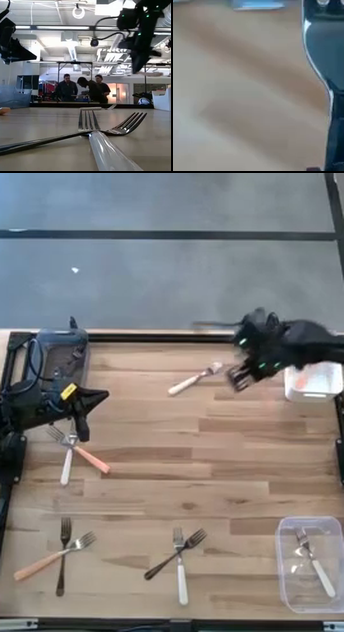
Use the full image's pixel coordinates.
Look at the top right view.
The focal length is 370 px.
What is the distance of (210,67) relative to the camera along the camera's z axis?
0.834ft

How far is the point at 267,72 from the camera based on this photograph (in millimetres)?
249

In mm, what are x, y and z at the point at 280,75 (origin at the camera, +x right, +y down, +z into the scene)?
(15, -6, 247)

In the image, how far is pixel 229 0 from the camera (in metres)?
0.257

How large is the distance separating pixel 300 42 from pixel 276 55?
1.8cm

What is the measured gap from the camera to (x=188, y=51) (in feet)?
0.845

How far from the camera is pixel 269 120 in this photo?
0.803 ft

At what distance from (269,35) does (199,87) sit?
57mm

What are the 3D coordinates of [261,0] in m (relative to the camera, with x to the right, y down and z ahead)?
(0.003, -0.056, 0.254)

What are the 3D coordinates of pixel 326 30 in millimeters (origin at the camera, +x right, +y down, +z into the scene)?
(18, -15, 98)

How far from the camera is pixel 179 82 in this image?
0.839ft

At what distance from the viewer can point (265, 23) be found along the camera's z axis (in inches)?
9.94

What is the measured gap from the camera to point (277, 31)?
0.251 m

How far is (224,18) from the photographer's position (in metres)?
0.257

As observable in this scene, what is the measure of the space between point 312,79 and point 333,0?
0.487 feet
